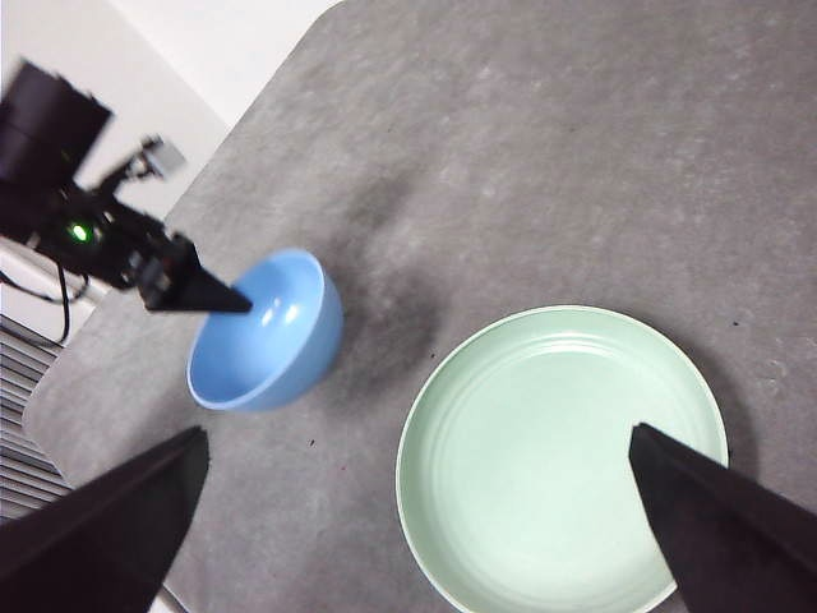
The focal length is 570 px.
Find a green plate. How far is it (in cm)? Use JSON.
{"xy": [524, 517], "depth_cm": 34.7}
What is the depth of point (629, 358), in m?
0.36
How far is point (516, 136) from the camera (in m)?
0.55
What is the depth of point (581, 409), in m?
0.37
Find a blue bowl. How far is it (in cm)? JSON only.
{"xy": [253, 360], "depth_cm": 49.4}
